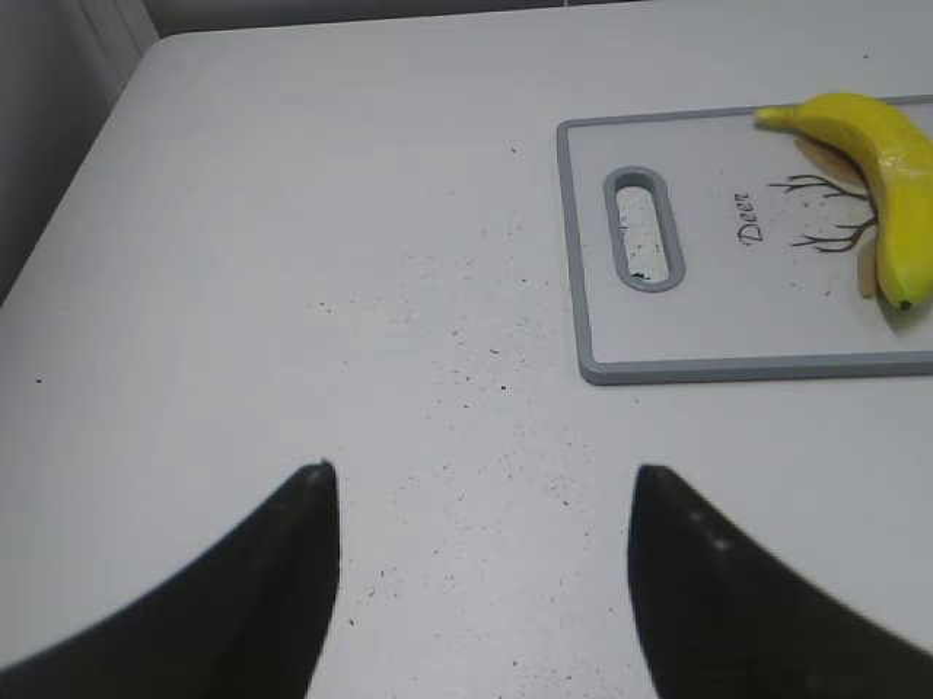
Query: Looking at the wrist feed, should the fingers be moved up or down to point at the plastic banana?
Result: It has to go up to point at the plastic banana.
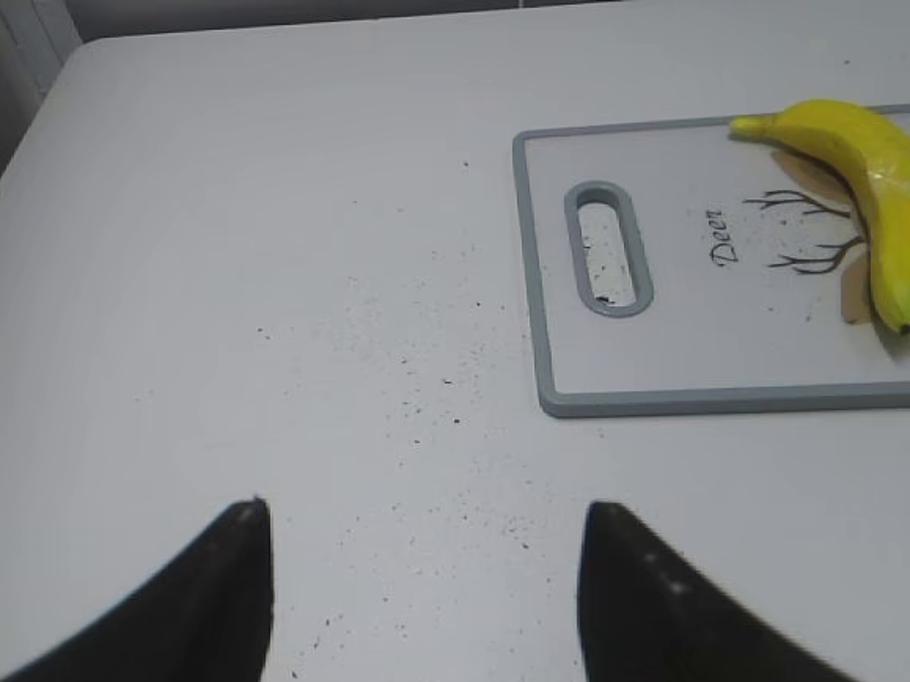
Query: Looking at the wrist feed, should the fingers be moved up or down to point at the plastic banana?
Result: It has to go up to point at the plastic banana.
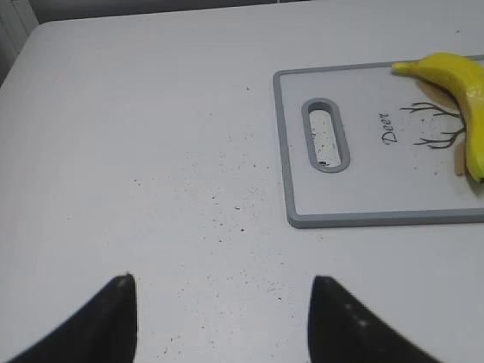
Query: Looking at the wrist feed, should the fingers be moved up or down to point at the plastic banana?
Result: It has to go up to point at the plastic banana.
